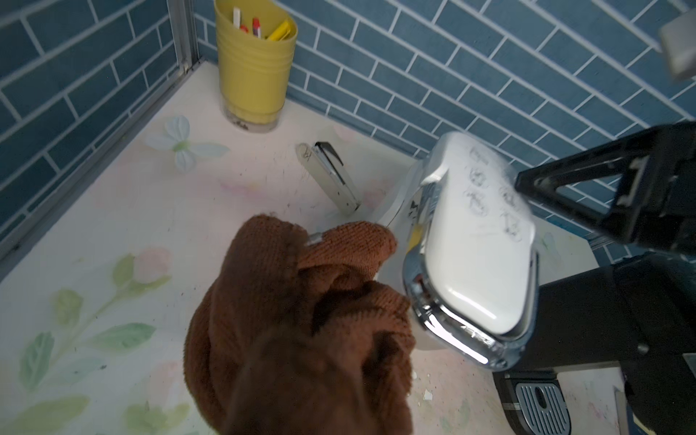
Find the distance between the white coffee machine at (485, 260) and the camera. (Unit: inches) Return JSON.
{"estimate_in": 5.8}
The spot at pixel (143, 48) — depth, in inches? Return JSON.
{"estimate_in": 16.7}
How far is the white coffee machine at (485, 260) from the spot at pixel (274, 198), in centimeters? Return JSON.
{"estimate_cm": 32.3}
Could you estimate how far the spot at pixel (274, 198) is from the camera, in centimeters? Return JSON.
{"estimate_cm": 39.7}
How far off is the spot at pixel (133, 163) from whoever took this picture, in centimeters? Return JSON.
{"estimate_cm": 34.5}
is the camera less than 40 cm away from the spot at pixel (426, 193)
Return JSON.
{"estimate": true}
